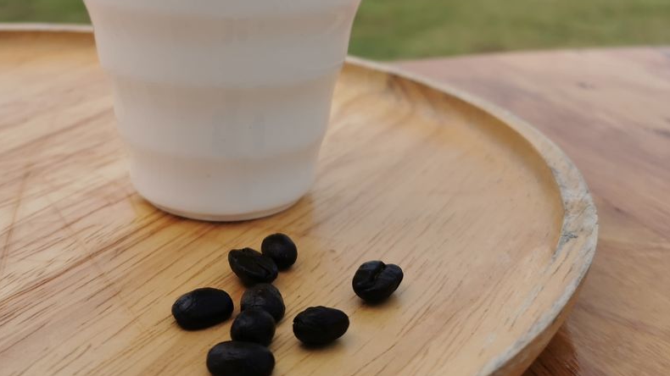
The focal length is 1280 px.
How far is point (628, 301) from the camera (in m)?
0.246
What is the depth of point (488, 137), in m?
0.313
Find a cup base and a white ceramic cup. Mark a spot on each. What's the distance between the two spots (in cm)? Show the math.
Cup base: pixel (220, 216), depth ≈ 26.9 cm
White ceramic cup: pixel (222, 40), depth ≈ 25.0 cm
Gap in the image plane ≈ 3.7 cm
Depth gap = 26.9 − 25.0 = 1.9 cm
Distance = √(gap in the image plane² + depth gap²) = √(3.7² + 1.9²) = 4.2 cm
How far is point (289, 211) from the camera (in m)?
0.275
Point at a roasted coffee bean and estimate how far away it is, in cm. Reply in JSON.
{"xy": [239, 363], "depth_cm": 21.1}
